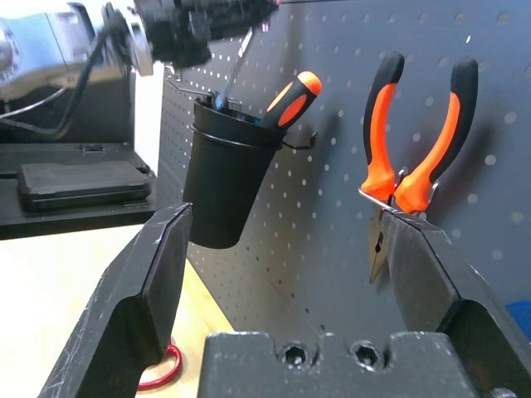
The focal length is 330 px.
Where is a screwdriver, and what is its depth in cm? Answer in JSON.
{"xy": [297, 95], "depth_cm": 25.8}
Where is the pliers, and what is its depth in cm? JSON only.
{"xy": [410, 195], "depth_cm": 20.3}
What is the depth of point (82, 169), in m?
1.016
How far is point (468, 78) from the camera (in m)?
0.169
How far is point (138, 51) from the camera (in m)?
0.260
